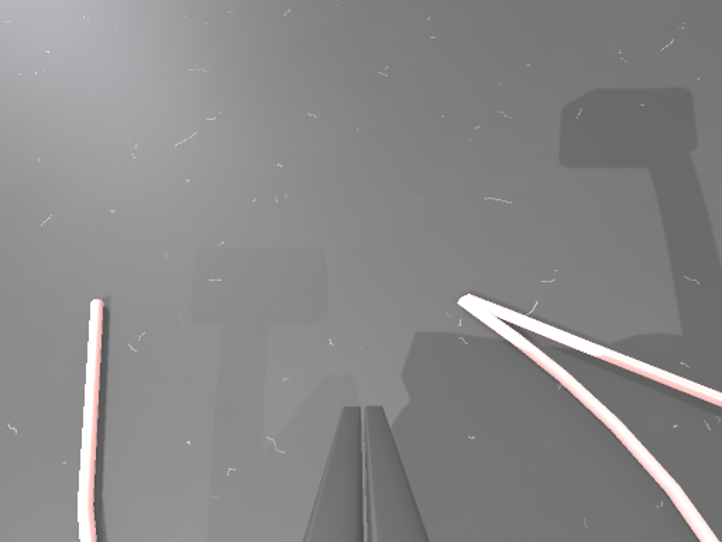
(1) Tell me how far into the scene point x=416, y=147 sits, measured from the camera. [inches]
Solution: 8.2 in from the camera.
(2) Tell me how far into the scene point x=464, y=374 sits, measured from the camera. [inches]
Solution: 6.1 in from the camera.
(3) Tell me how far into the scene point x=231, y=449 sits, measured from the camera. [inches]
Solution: 5.9 in from the camera.
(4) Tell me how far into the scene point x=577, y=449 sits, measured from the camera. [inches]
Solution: 5.6 in from the camera.
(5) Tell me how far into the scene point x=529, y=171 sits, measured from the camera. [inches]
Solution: 7.8 in from the camera.
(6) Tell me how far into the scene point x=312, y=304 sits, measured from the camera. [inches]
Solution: 6.8 in from the camera.
